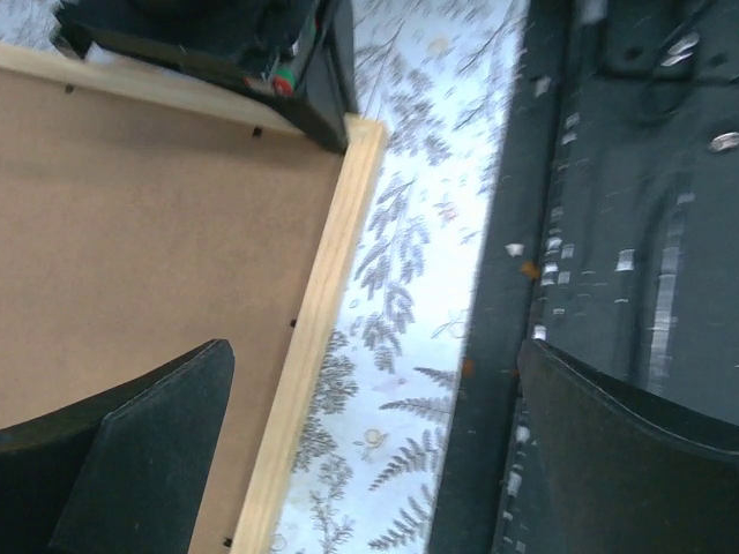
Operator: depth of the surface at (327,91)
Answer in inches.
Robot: 8.8in
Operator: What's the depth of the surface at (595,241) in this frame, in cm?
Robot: 25.3cm
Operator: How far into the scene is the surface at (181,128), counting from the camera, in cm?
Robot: 30.8cm
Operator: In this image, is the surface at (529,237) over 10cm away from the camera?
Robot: yes
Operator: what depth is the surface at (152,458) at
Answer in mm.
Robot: 98mm
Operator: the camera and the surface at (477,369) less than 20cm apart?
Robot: no
